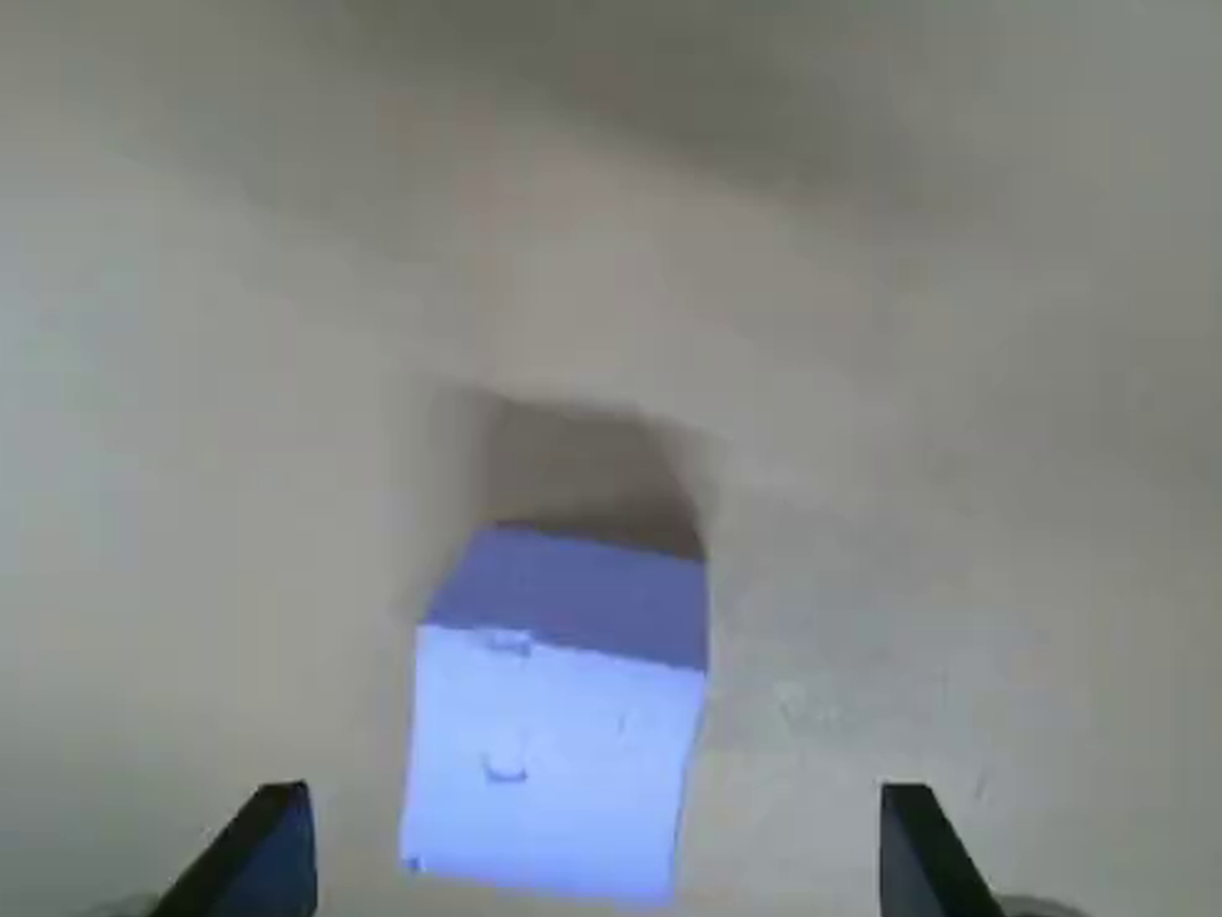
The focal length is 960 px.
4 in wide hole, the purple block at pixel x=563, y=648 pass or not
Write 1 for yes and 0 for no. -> 1
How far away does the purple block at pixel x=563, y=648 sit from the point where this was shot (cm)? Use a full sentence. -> The camera is separated from the purple block at pixel x=563, y=648 by 18.1 cm.
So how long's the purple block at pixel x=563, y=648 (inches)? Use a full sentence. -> End to end, the purple block at pixel x=563, y=648 spans about 3.2 in.
